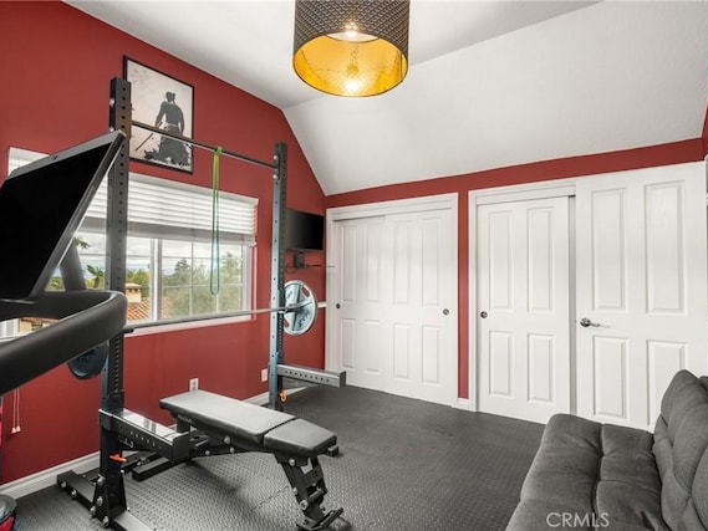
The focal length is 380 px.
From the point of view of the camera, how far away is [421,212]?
3.98 m

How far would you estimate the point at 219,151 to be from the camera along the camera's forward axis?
7.95 feet

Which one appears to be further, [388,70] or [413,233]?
[413,233]

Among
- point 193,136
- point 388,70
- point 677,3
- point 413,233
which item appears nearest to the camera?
point 388,70

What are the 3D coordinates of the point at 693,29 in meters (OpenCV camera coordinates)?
(2.03, -1.41, 2.28)

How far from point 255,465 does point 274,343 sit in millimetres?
820

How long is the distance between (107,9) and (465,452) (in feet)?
12.4

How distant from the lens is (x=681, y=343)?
8.84 ft

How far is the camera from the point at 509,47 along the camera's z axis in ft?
8.74

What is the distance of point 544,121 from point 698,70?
0.92 meters

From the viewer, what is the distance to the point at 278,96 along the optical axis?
359cm

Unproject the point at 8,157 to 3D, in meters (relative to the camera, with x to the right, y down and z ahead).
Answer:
(-1.91, -0.60, 2.14)

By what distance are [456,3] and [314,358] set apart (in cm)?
357

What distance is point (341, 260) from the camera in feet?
14.9

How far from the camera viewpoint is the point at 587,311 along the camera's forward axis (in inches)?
119

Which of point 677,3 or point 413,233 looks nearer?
point 677,3

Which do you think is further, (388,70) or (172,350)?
(172,350)

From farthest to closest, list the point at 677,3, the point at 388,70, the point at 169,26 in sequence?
the point at 169,26 → the point at 677,3 → the point at 388,70

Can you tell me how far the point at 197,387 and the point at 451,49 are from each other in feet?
10.6

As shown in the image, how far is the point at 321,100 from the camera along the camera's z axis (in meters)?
3.60

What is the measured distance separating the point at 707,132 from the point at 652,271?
3.28ft

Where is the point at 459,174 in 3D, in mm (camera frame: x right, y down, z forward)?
(1024, -880, 3714)

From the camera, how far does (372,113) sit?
3.49m
